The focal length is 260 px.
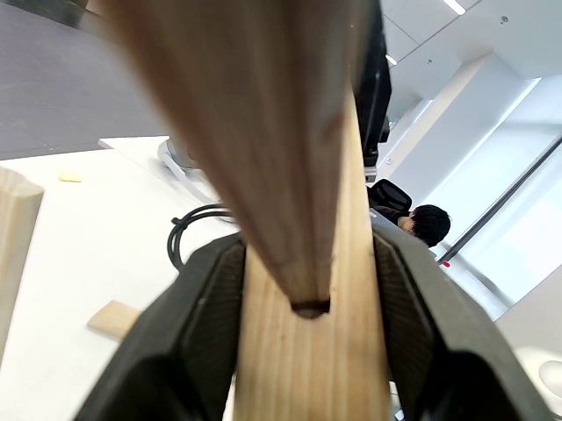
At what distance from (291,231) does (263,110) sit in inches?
0.91

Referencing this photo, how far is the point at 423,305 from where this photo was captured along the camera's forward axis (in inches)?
2.25

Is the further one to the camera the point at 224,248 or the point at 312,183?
the point at 224,248

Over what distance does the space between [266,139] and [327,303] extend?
47 millimetres

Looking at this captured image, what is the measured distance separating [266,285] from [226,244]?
17 millimetres

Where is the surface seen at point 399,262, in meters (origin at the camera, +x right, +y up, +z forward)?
(0.026, -0.010, 0.068)

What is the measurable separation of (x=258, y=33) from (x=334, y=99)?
0.014 m

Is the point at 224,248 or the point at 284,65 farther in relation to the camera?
the point at 224,248

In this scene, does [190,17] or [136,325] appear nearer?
[190,17]

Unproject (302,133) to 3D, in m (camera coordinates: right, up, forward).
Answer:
(0.001, 0.015, 0.043)

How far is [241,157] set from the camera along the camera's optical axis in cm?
4.4

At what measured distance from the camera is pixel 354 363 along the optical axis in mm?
68

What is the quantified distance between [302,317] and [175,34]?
65mm

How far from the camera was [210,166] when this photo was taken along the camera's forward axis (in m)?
0.045

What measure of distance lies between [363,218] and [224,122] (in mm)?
56

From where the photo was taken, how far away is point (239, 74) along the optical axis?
3.8 cm

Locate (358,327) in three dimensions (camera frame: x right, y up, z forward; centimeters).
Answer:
(1.6, -2.8, 7.0)

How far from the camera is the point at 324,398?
2.59 inches

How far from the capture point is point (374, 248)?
0.268 ft

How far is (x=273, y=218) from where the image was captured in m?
0.051

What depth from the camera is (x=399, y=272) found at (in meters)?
0.066
